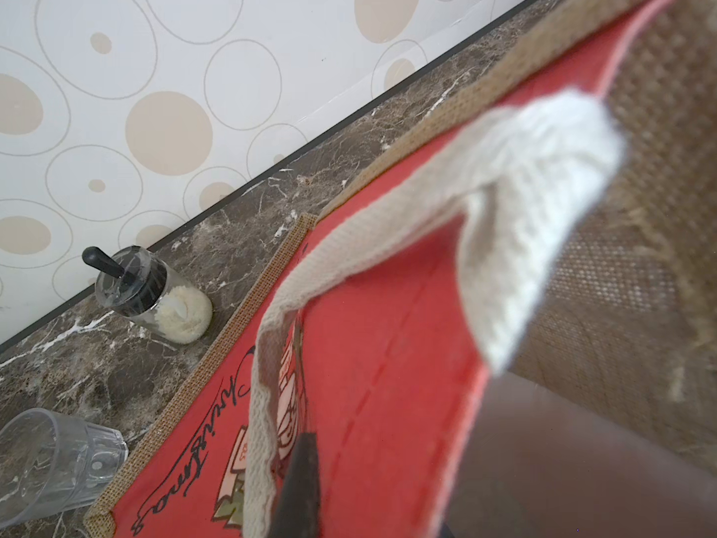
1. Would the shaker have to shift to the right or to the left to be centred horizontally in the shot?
right
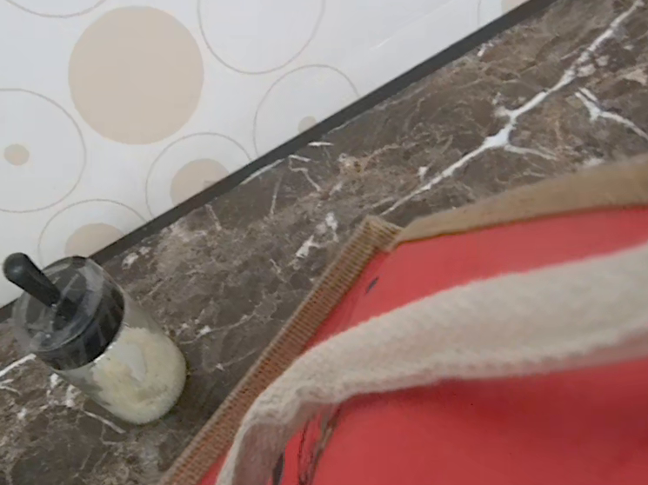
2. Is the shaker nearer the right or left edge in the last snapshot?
left
